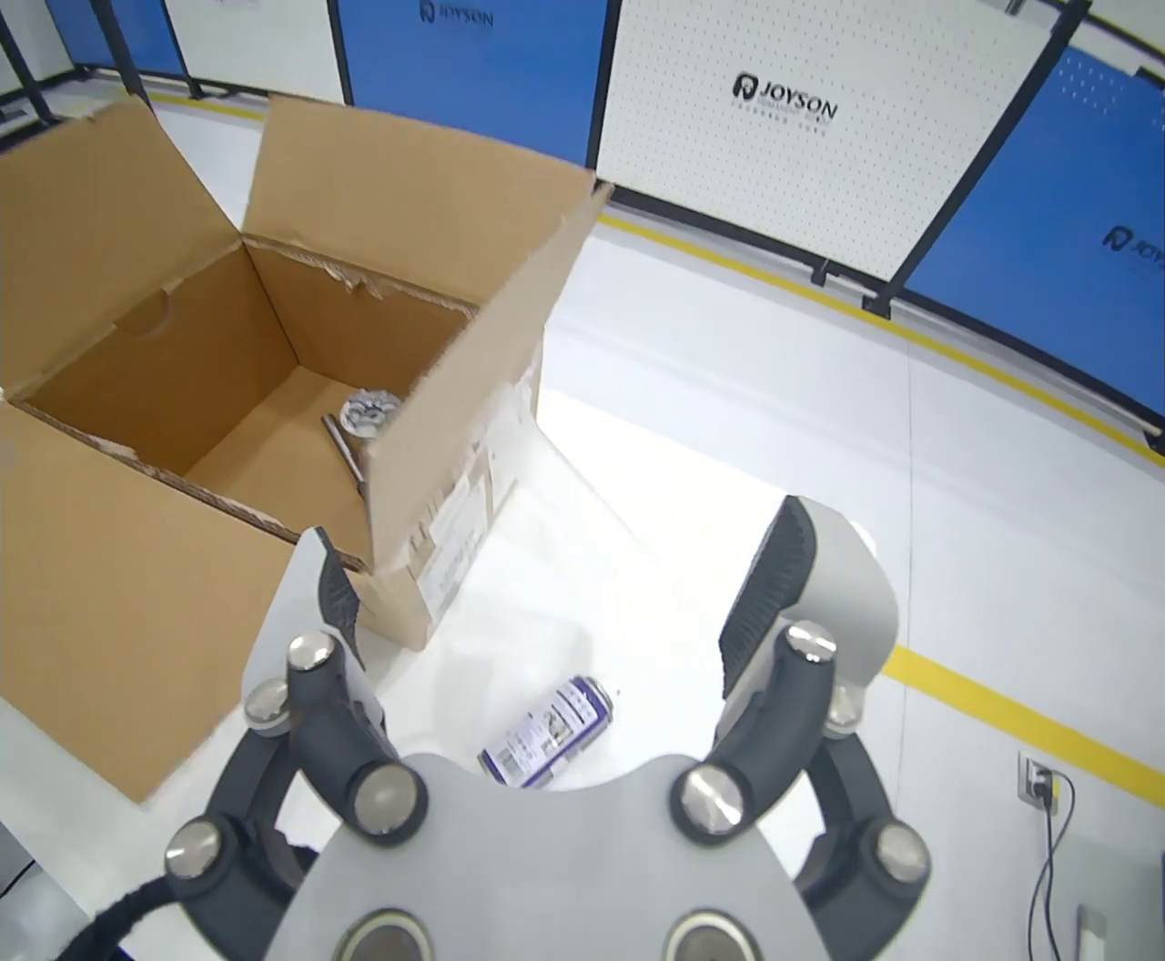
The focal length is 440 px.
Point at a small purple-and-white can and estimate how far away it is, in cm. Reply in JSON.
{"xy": [546, 733], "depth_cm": 29.9}
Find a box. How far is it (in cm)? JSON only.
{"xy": [108, 227], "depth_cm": 29.8}
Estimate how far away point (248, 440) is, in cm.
43.5
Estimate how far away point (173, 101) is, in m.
2.170
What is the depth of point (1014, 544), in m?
1.309
